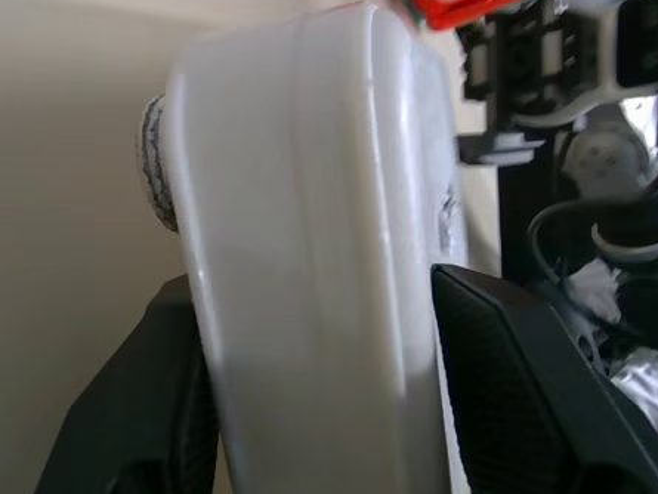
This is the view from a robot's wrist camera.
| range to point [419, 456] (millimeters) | 74 |
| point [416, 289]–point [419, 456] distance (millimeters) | 21 |
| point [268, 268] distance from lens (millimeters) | 68 |
